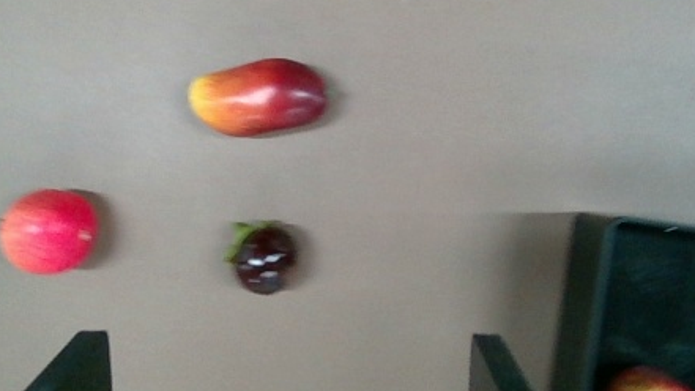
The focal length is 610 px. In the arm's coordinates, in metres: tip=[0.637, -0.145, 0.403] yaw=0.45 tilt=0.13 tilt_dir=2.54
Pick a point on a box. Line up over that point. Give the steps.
Box: pixel (593, 287)
Going straight down, the gripper lands at: (347, 212)
Gap right in the image ≈ 0.192 m
Gap up in the image ≈ -0.053 m
Image right, in the arm's axes = (cos(yaw), sin(yaw)) = (cos(0.45), sin(0.45)) = (0.900, 0.435)
Image up, in the arm's axes = (-sin(yaw), cos(yaw)) = (-0.435, 0.900)
Move = gap right × image right + gap up × image up = 0.192 × (0.900, 0.435) + (-0.053) × (-0.435, 0.900) = (0.196, 0.036) m
Target = tip + move = (0.637, -0.145) + (0.196, 0.036) = (0.833, -0.109) m
Length of the move = √(0.196² + 0.036²) = 0.199 m
Already lined up (within 0.02 m)? 0.199 ≥ 0.02, so no
